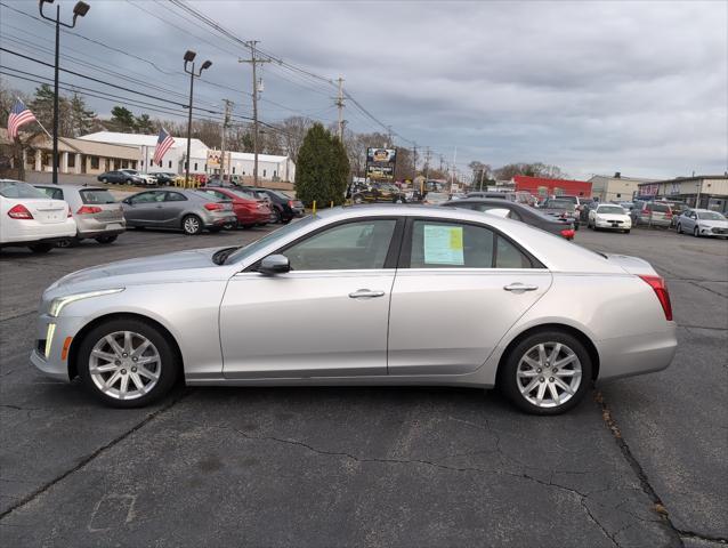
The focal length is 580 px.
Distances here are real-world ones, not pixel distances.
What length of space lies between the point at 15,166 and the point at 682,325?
51.4 metres

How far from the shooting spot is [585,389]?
4211 millimetres

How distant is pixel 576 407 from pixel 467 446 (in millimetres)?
1256

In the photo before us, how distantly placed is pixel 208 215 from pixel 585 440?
16103 mm

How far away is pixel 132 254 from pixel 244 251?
9284 millimetres

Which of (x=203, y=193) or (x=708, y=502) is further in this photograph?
(x=203, y=193)

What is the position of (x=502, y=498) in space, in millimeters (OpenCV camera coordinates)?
(753, 1217, 3123)

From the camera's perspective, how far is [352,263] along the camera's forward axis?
13.7ft

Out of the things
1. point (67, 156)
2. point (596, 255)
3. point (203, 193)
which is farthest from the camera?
point (67, 156)

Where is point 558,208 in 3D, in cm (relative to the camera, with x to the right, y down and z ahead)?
(1030, -347, 3045)

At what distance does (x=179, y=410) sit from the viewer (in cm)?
417

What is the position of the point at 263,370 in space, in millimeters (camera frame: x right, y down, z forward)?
(-708, 676, 4035)

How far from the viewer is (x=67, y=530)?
2.72m

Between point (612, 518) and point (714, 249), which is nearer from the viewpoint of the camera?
point (612, 518)

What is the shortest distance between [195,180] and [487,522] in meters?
63.4

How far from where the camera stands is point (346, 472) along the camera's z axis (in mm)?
3352

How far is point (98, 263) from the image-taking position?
11.0 meters

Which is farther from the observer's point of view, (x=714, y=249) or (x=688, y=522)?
(x=714, y=249)

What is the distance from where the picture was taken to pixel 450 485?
324 centimetres

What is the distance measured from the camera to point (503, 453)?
3648mm

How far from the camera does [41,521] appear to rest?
279 centimetres

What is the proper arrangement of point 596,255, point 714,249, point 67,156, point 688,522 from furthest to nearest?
point 67,156, point 714,249, point 596,255, point 688,522

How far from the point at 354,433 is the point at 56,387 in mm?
2449
